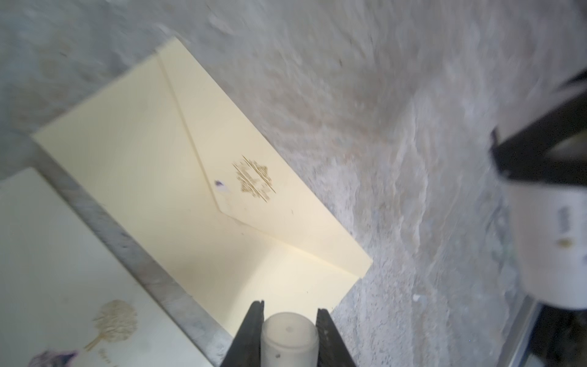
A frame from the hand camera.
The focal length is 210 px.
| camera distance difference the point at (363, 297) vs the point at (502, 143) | 8.2 cm |
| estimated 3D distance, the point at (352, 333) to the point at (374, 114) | 17.4 cm |
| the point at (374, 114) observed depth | 18.4 cm |
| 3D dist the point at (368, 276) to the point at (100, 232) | 19.8 cm |
